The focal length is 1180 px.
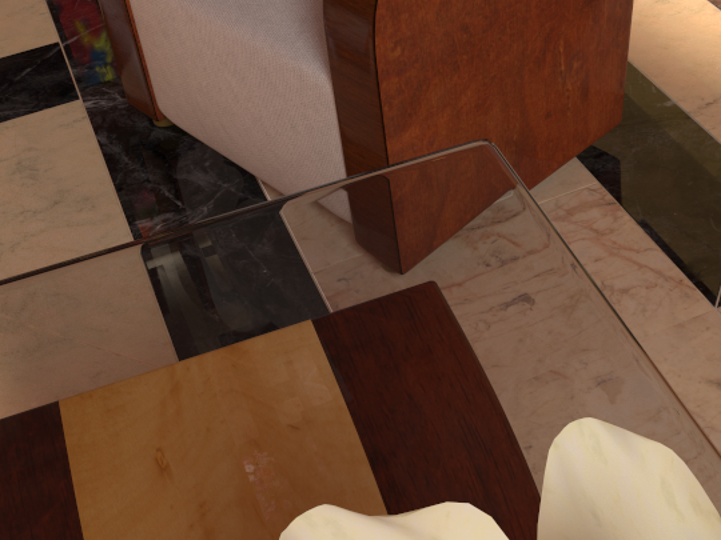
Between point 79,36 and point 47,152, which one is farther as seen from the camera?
point 79,36

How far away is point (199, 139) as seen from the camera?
2.03 m

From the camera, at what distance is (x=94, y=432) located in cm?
101

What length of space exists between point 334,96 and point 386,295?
0.58 meters

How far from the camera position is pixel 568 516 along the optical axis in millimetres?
392

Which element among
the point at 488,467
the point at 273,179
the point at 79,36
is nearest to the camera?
the point at 488,467

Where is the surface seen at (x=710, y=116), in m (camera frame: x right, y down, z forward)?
(0.61, -0.27, 2.02)

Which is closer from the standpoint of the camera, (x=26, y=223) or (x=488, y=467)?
(x=488, y=467)

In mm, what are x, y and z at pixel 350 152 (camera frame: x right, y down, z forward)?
(-14, -164, 1649)

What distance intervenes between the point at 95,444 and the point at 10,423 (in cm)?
8

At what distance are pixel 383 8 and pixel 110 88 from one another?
3.27ft

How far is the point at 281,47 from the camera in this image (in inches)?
65.9

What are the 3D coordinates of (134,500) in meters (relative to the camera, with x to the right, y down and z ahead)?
(-0.18, 0.18, 0.95)

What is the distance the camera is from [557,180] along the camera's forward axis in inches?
76.4

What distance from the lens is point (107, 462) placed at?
985mm

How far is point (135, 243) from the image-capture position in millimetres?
1181

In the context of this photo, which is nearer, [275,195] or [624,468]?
[624,468]

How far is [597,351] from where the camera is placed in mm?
1007

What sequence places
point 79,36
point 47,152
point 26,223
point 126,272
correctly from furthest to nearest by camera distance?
point 79,36 > point 47,152 > point 26,223 > point 126,272

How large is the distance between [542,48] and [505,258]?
0.69 metres

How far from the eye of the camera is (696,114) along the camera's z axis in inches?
79.8

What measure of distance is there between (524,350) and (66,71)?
5.23 feet

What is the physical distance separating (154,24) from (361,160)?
49 cm
